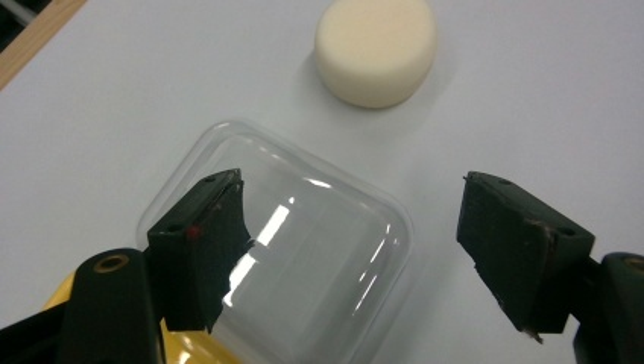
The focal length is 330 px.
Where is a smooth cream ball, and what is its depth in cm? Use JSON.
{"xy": [377, 34], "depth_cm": 17.0}
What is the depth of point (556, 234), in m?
0.07
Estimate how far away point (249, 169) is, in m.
0.20
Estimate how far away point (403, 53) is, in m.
0.17
